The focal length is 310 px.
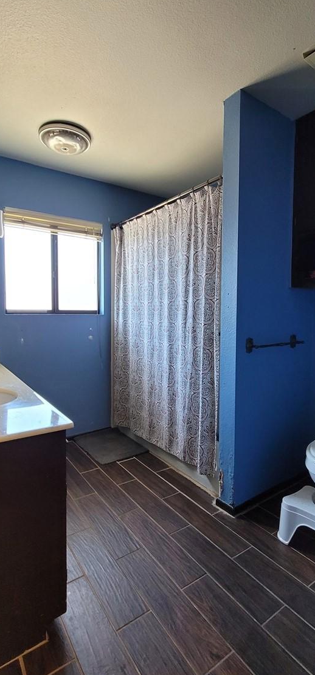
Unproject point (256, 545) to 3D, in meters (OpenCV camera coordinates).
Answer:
(0.51, 1.07, 1.61)

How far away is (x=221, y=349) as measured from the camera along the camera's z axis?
1.85 metres

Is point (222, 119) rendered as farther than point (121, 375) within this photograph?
No

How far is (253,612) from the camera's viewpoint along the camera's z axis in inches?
49.6

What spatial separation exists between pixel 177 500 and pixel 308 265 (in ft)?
5.88

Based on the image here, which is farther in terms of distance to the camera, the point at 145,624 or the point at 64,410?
the point at 64,410

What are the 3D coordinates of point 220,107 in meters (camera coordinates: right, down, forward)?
(0.38, -1.38, 1.79)

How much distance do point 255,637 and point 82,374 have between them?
7.31ft

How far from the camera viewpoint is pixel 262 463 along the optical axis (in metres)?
1.96

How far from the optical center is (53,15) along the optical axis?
4.01ft

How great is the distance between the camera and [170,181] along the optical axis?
9.56ft

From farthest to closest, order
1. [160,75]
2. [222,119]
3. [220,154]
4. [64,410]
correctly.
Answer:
[64,410]
[220,154]
[222,119]
[160,75]

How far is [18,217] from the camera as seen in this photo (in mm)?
2496

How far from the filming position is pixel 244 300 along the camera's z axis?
1.75 metres

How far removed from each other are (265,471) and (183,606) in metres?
0.94

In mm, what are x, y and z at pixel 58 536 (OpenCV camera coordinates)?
(-370, 742, 1193)

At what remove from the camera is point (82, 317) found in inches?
115

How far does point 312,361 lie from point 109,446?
72.5 inches

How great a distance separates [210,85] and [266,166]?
1.75 feet

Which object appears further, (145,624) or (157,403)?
(157,403)

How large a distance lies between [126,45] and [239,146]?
0.72 metres

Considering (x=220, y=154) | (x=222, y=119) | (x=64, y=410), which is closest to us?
(x=222, y=119)

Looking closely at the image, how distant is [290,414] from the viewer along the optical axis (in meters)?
2.15
